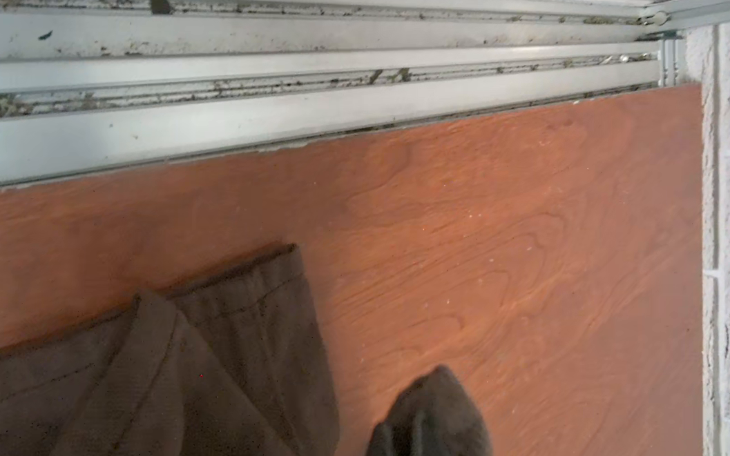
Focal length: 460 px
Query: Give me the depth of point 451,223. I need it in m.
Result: 0.281 m
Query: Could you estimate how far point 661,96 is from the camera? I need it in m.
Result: 0.437 m
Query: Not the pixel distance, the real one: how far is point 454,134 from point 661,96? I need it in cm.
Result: 30.5 cm
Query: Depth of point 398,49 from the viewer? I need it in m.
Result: 0.276 m
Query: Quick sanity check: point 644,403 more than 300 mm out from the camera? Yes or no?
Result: yes
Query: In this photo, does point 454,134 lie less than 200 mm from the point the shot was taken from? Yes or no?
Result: no
